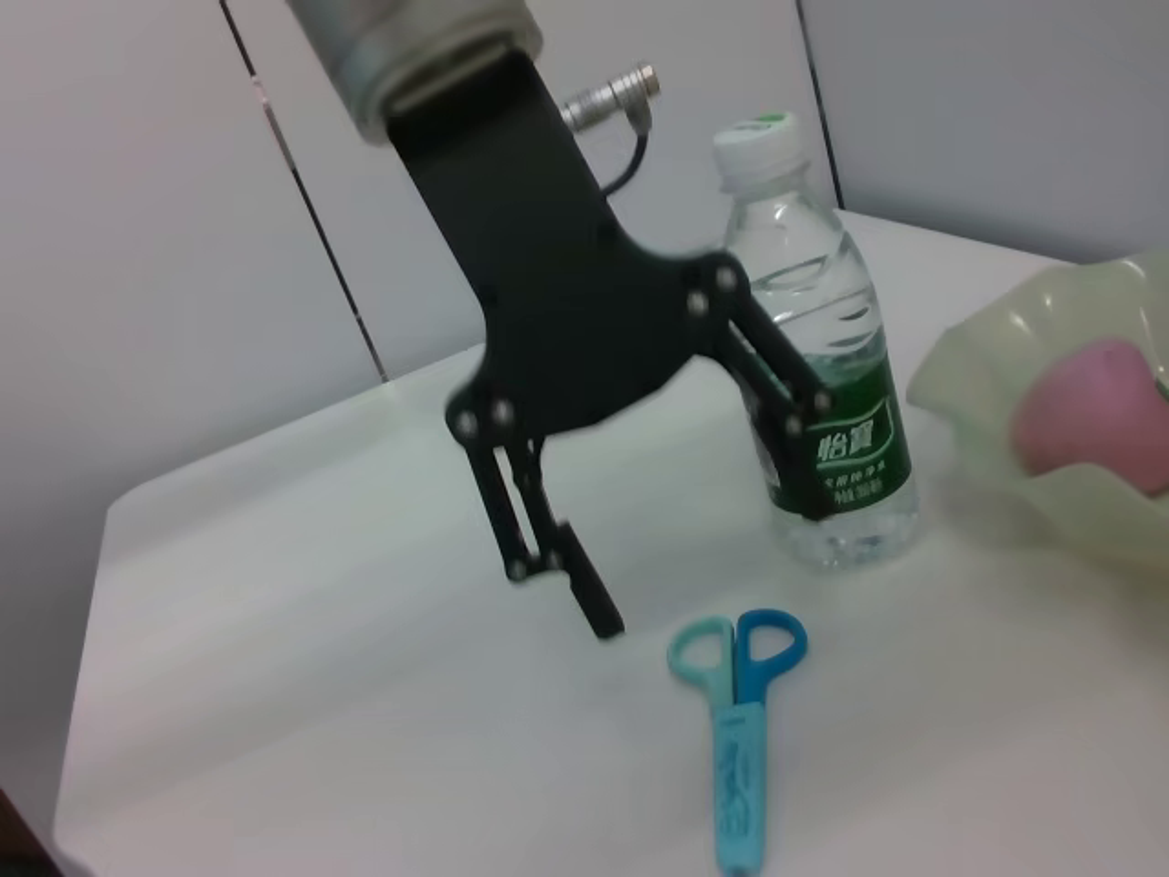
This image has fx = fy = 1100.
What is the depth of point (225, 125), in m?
0.766
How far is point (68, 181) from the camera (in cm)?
74.5
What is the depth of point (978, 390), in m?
0.471
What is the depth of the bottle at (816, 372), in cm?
43.3
